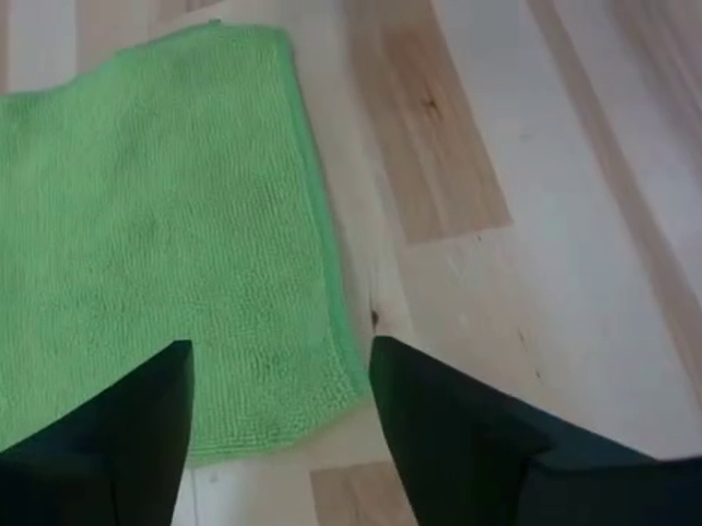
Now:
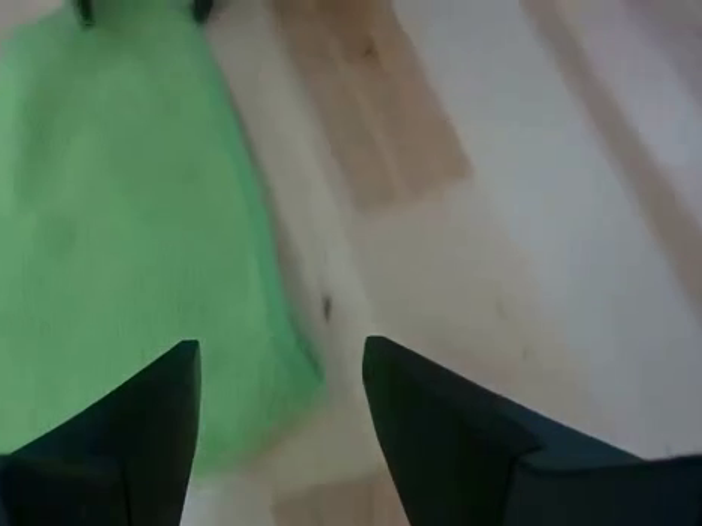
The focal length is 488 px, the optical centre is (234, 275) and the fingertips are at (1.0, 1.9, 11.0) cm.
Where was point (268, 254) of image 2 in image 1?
[329, 268]
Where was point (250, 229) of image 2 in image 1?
[315, 244]
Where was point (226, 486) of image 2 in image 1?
[275, 468]
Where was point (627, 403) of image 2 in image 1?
[618, 426]
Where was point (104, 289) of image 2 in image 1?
[178, 282]
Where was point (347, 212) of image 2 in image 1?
[400, 241]
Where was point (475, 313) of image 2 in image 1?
[501, 338]
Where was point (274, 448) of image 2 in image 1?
[320, 437]
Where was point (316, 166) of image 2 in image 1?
[377, 197]
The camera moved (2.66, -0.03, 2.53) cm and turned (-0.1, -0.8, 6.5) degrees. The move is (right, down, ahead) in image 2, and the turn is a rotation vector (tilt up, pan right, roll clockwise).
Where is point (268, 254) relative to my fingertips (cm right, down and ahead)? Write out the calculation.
In image 1: (329, 268)
Lens distortion: small
Corrected for the turn = (329, 268) rotated by (0.1, 0.8, -6.5) degrees = (335, 256)
Disparity in x = 335 - 268 = 67 px
Pixels from centre = 335 - 234 = 101 px
Depth = (focal length * move right - pixels from centre * move ahead) / disparity = (488 * 2.66 - 101 * 2.53) / 67 = (1298.08 - 255.53) / 67 = 1042.55 / 67 = 15.6 cm
Right of the camera = (x - centre x) * depth / focal length = (268 - 234) * 15.6 / 488 = 1.1 cm
Down from the camera = (y - centre y) * depth / focal length = (254 - 275) * 15.6 / 488 = -0.7 cm
Offset = (right, down, depth) - fingertips = (1.1, -0.7, 15.6) - (1.0, 1.9, 11.0) = (0.1, -2.6, 4.6) cm
If I closed now, would that point be between the fingertips? no
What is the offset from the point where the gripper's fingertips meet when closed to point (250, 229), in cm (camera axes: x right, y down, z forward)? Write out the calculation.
In image 1: (315, 244)
Lens distortion: small
Corrected for the turn = (315, 244) rotated by (0.1, 0.8, -6.5) degrees = (318, 234)
Disparity in x = 318 - 250 = 68 px
Pixels from centre = 318 - 234 = 84 px
Depth = (focal length * move right - pixels from centre * move ahead) / disparity = (488 * 2.66 - 84 * 2.53) / 68 = (1298.08 - 212.52) / 68 = 1085.56 / 68 = 16.0 cm
Right of the camera = (x - centre x) * depth / focal length = (250 - 234) * 16.0 / 488 = 0.5 cm
Down from the camera = (y - centre y) * depth / focal length = (229 - 275) * 16.0 / 488 = -1.5 cm
Offset = (right, down, depth) - fingertips = (0.5, -1.5, 16.0) - (1.0, 1.9, 11.0) = (-0.5, -3.4, 5.0) cm
If I closed now, would that point be between the fingertips? no
